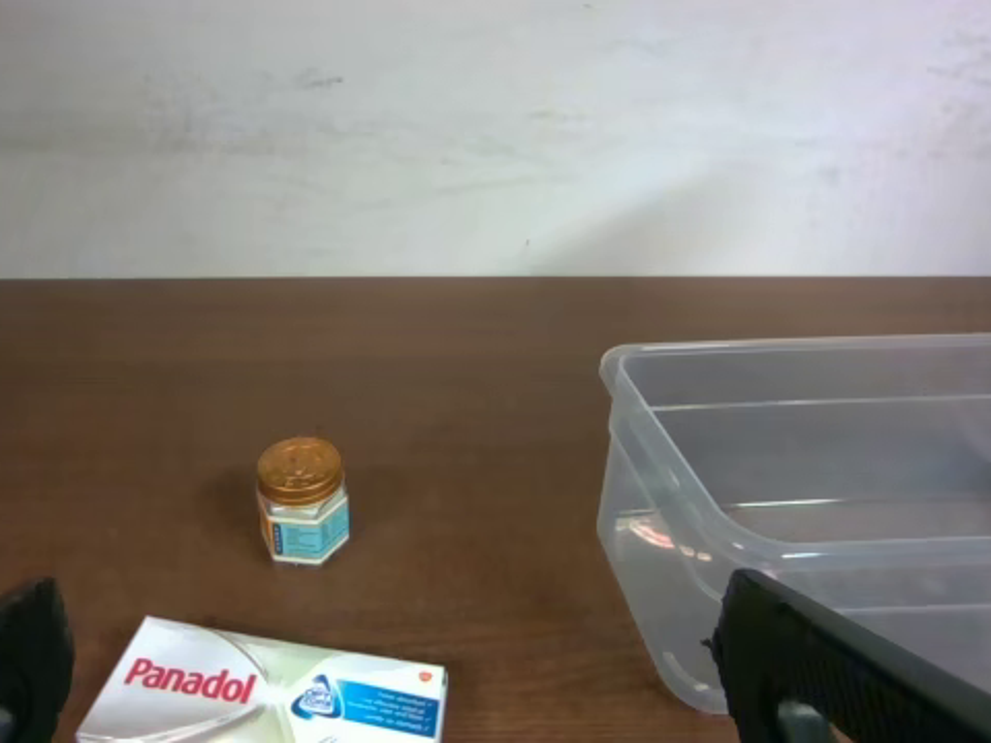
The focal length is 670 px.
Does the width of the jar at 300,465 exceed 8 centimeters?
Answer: No
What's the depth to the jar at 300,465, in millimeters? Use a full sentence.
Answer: The jar at 300,465 sits 310 millimeters from the camera.
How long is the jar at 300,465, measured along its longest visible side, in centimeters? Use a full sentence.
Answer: The overall length of the jar at 300,465 works out to 6.0 centimeters.
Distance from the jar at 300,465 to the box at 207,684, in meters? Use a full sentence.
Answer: A string stretched from the box at 207,684 to the jar at 300,465 would measure 0.102 meters.
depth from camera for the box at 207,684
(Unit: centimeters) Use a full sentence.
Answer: In this image, the depth of the box at 207,684 is roughly 23.8 centimeters.
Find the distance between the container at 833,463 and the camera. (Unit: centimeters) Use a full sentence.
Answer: In this image, the depth of the container at 833,463 is roughly 35.2 centimeters.
